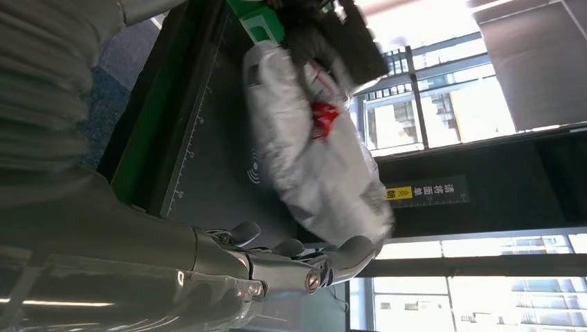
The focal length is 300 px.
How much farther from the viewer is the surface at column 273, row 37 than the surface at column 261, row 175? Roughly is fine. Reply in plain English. It's 3 in farther away.
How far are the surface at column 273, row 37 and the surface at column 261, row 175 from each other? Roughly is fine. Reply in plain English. Roughly 10 in in a straight line.
